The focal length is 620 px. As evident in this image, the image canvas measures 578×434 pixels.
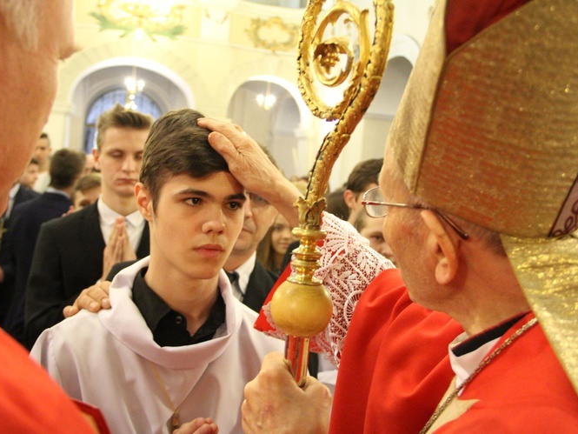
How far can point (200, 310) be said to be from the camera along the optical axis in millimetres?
2014

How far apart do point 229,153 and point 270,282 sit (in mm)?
1146

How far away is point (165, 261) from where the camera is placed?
6.36 feet

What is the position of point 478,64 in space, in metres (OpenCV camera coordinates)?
(0.34, -0.27, 1.13)

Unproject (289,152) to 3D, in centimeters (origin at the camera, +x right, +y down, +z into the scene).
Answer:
(3, -196, 1894)

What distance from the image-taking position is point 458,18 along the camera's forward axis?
1.13m

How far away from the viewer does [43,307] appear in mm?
2600

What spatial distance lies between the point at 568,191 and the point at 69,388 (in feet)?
4.50

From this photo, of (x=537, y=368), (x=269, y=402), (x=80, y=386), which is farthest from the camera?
(x=80, y=386)

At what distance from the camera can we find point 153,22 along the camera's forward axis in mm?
13517

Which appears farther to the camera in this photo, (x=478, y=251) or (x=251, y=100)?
(x=251, y=100)

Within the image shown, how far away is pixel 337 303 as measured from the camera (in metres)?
1.92

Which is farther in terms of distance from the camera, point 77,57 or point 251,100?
point 251,100

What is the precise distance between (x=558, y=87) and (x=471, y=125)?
158mm

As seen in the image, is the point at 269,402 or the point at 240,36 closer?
the point at 269,402

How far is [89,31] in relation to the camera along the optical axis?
13257 millimetres

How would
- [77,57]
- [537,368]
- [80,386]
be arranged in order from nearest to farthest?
[537,368] < [80,386] < [77,57]

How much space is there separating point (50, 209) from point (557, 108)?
3.36 metres

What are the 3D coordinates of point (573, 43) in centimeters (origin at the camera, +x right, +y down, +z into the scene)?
(49, -30, 107)

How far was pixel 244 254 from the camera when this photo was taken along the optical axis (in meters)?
2.78

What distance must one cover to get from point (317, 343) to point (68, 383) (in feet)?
2.49

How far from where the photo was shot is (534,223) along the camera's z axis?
116 cm

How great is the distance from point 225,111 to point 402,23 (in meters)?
5.88
